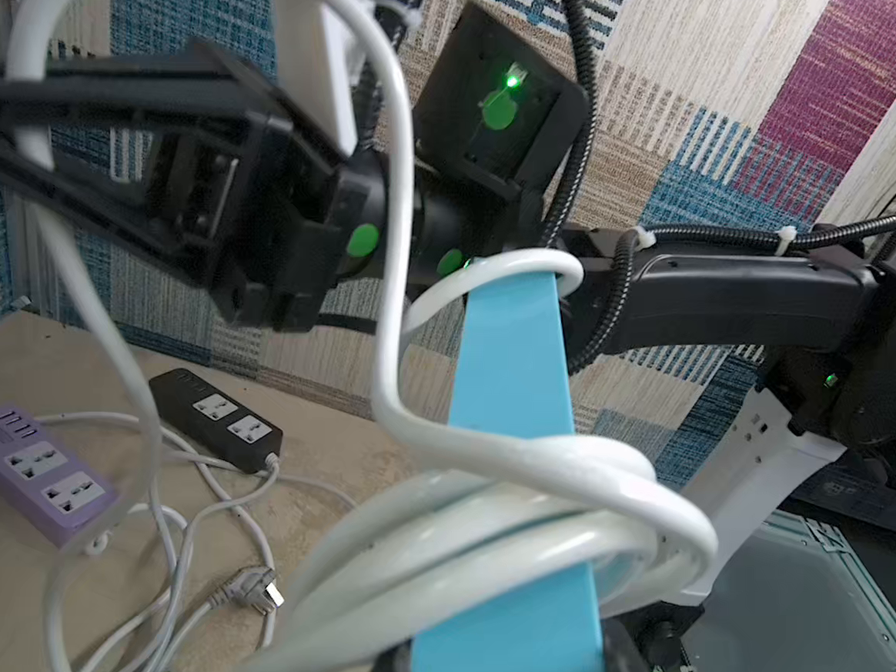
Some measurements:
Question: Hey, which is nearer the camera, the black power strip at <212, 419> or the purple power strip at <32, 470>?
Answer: purple power strip

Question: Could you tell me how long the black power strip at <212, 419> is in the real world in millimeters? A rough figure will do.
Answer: 160

